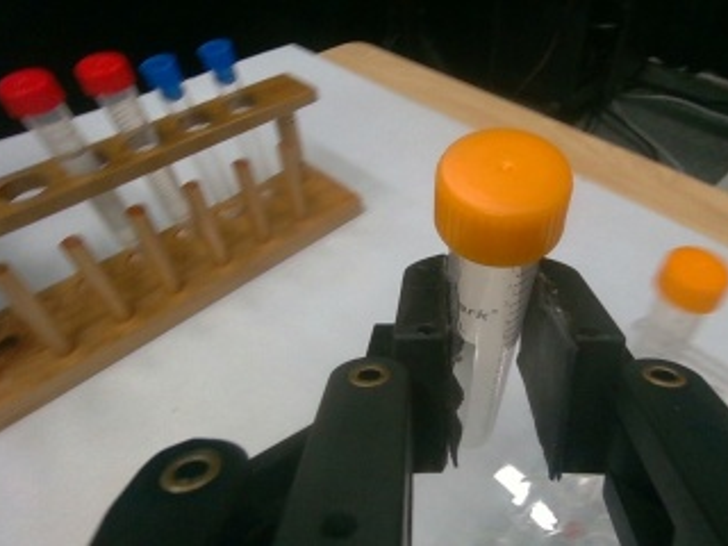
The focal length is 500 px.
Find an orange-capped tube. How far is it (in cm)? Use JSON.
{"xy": [503, 174], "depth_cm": 6.0}
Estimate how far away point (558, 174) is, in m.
0.06
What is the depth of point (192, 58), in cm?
114.2
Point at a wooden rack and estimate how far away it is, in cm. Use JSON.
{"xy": [32, 349], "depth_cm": 25.7}
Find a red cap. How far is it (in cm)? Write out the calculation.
Position in the image: (28, 92)
Endpoints: (18, 72), (39, 112)
Apparent size = √((39 − 18)² + (112 − 72)²) = 45 px
Physical size ≈ 2.0 cm
Distance = focal length × physical size / apparent size = 500 × 2.0 / 45 = 22.2 cm
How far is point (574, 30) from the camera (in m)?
1.39
